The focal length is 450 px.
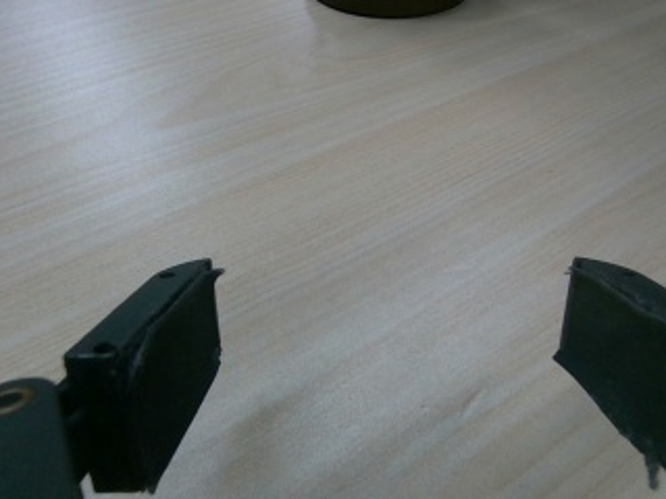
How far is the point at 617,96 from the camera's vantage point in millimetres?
209

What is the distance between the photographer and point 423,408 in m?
0.119

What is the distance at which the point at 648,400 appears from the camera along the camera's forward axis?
0.070m

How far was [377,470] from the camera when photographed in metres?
0.109

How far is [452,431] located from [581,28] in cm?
25.1

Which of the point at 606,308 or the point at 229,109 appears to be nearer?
the point at 606,308

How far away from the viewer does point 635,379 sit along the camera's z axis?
7.3 centimetres

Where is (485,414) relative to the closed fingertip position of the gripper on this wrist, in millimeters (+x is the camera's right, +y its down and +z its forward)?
(25, 36, 4)

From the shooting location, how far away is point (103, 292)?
0.144 metres

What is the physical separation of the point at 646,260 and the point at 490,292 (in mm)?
58

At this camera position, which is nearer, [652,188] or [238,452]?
[238,452]

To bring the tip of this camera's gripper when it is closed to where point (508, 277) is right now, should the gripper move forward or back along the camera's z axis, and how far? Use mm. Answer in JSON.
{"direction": "forward", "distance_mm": 32}

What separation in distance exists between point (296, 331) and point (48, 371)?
68 millimetres

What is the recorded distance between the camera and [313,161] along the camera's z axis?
0.182 metres

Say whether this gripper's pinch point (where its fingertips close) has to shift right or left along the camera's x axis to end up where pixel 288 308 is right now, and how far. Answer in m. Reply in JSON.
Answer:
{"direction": "left", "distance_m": 0.029}

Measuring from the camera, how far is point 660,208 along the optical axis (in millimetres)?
163

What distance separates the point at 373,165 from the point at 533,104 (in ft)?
0.291

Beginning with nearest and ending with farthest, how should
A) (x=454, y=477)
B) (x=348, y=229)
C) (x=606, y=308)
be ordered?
(x=606, y=308) → (x=454, y=477) → (x=348, y=229)

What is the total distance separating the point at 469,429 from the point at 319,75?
0.574 feet

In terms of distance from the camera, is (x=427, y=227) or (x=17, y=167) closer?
(x=427, y=227)

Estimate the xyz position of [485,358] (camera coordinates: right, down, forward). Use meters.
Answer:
(0.044, 0.031, 0.127)

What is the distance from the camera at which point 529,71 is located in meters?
0.224

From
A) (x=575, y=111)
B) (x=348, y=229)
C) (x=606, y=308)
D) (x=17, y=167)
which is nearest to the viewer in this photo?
(x=606, y=308)

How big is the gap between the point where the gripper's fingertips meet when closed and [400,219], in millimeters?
53

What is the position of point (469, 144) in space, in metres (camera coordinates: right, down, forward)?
(0.058, -0.044, 0.187)

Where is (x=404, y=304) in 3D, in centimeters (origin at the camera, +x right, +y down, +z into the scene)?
(2.2, 1.7, 13.9)
